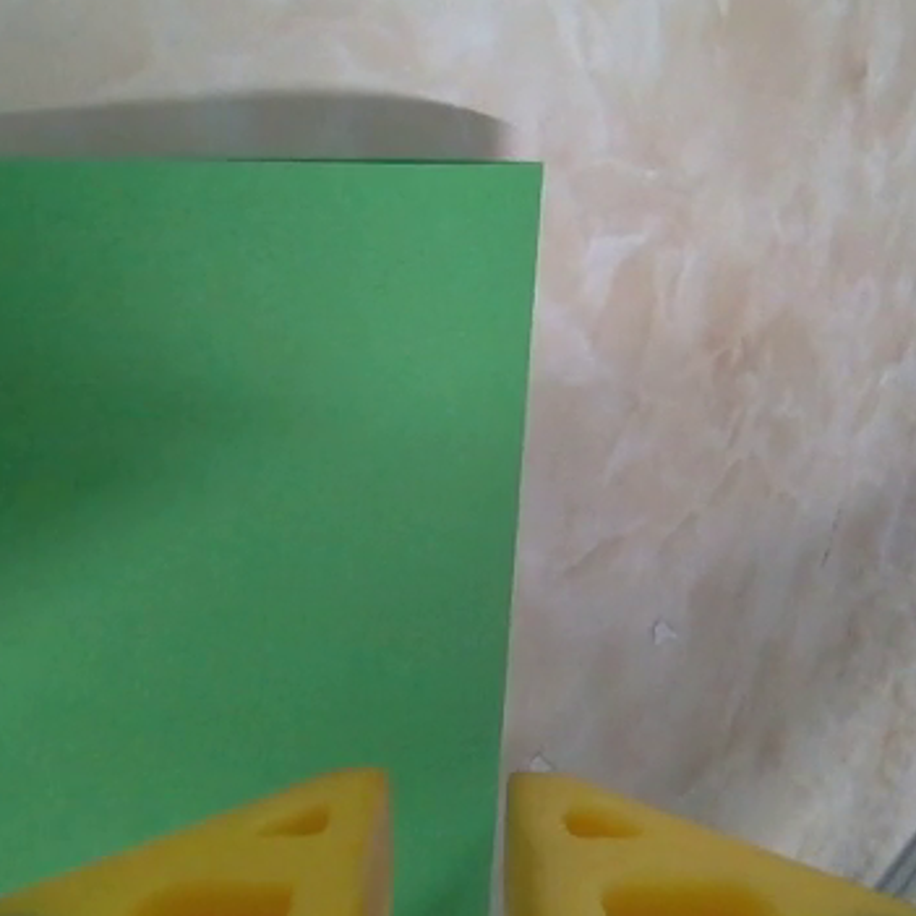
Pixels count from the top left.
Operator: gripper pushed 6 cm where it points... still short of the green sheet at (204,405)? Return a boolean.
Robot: false
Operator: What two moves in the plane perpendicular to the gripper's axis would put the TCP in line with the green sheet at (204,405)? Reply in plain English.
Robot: Move 2.9 cm to the left and 2.3 cm up.
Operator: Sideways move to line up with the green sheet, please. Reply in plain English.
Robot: Around 2.9 cm to the left.
